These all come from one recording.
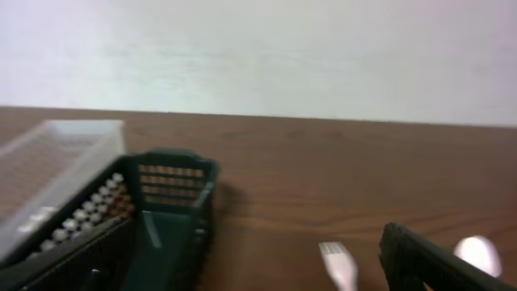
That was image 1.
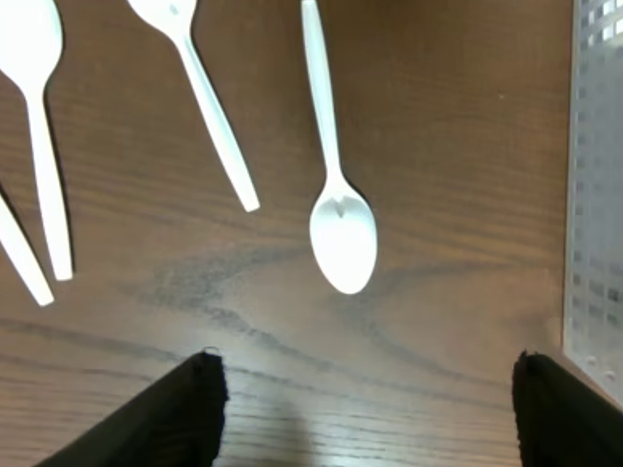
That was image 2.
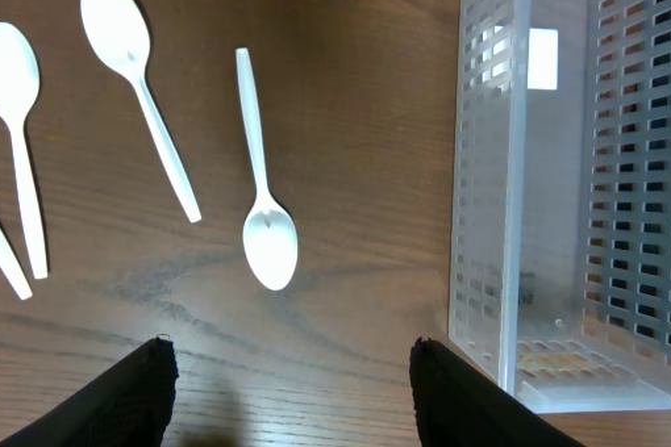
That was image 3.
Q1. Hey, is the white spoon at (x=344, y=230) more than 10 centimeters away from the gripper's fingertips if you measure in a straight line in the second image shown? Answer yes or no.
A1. Yes.

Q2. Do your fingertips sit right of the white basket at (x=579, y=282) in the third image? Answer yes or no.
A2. No.

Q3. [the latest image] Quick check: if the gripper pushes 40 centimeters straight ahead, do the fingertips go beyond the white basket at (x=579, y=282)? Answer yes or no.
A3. Yes.

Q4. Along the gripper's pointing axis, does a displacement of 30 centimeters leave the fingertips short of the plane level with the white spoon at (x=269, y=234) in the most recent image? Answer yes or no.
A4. No.

